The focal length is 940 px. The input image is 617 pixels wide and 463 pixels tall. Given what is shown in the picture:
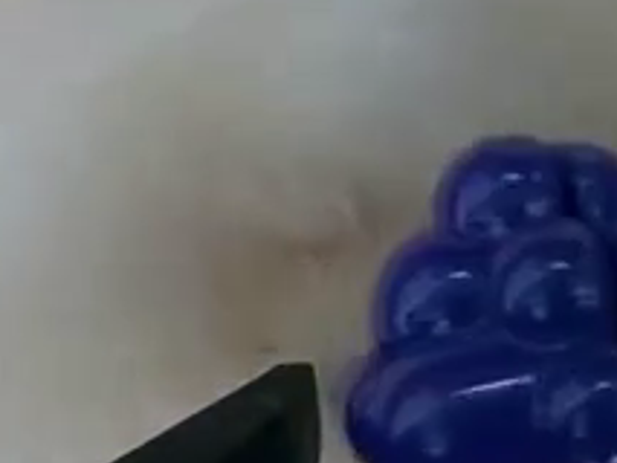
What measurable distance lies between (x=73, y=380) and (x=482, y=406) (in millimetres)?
62

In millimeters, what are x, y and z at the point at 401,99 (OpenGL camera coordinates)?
(10, 14, -101)

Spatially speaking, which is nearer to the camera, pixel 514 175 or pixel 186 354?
pixel 514 175

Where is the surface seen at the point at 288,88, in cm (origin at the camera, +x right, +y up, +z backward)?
(-0.2, 1.5, -10.3)

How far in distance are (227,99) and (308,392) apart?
0.033 meters

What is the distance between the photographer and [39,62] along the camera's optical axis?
110 mm

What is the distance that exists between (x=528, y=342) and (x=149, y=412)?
0.192ft

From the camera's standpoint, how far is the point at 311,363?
11.1cm

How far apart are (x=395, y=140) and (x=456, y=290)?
0.028 metres

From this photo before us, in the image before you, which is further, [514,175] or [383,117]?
[383,117]

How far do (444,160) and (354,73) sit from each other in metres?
0.013

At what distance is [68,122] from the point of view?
4.37 inches

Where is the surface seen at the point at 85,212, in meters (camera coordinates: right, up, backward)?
(-0.025, 0.002, -0.113)

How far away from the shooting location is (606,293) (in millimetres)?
75

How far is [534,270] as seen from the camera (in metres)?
0.075

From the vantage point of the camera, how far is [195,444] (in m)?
0.085

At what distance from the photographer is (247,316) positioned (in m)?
0.112

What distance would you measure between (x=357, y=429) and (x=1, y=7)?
0.206ft

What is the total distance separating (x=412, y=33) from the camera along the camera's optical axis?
0.323 feet

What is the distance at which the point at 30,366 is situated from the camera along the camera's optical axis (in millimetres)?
120
